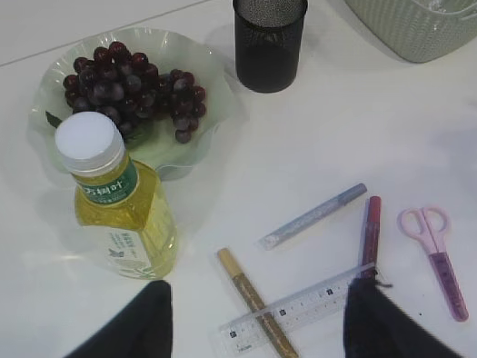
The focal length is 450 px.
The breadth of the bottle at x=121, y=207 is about 6.5 cm.
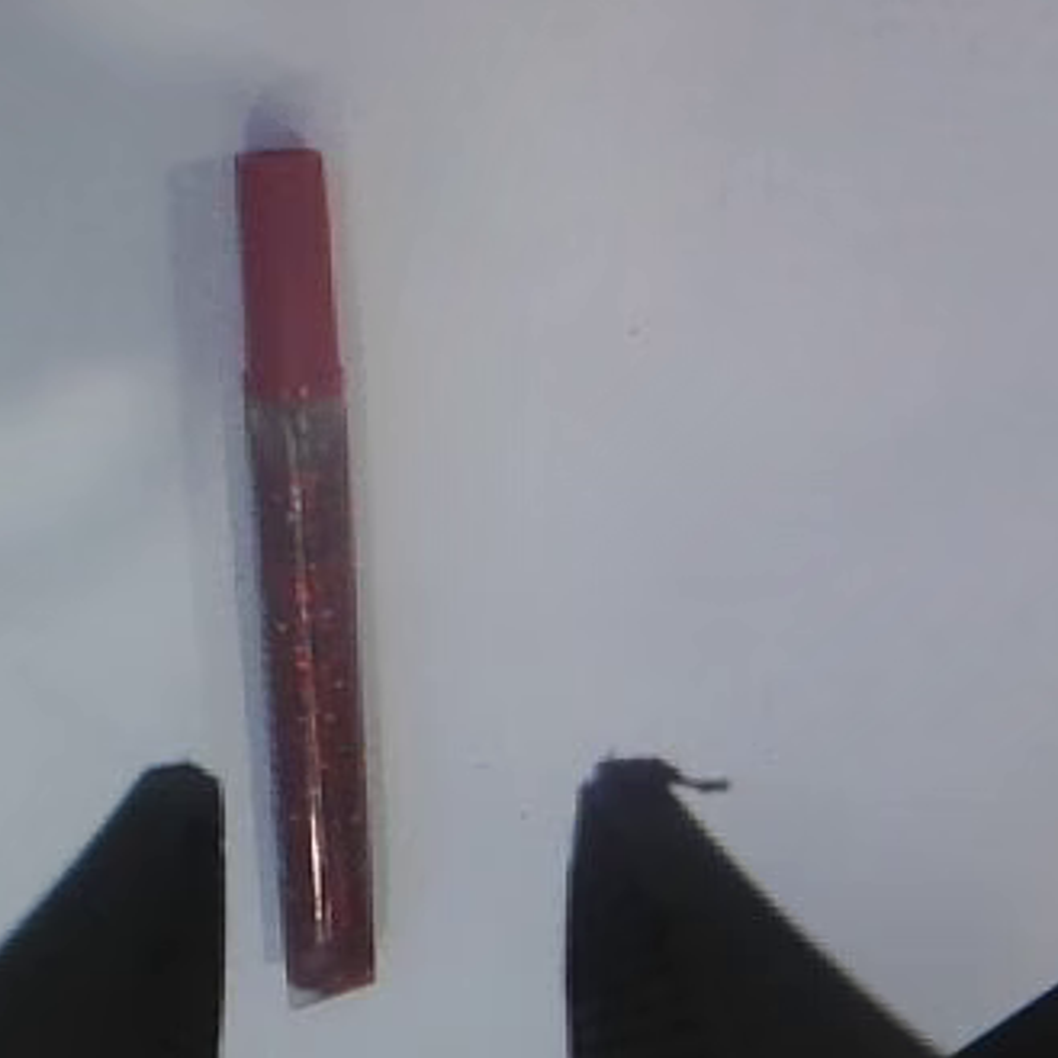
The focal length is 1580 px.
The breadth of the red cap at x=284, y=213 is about 1.1 cm.
